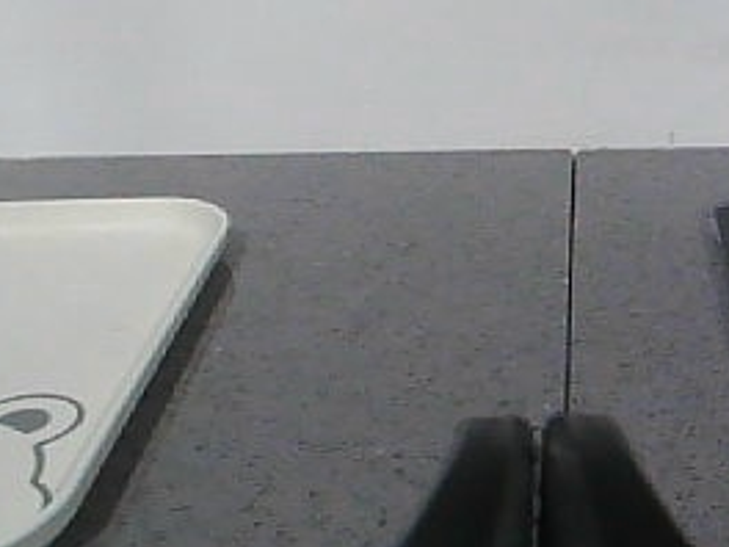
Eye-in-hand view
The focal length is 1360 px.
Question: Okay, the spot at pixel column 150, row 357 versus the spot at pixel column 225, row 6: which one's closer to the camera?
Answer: The spot at pixel column 150, row 357

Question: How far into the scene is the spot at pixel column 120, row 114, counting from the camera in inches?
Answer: 27.8 inches

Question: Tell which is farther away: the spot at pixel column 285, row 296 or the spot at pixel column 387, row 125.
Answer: The spot at pixel column 387, row 125

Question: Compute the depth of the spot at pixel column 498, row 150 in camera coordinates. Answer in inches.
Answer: 26.9 inches

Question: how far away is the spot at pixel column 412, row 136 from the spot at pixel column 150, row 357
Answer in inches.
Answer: 10.6 inches

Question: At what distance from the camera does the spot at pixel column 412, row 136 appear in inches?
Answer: 27.2 inches

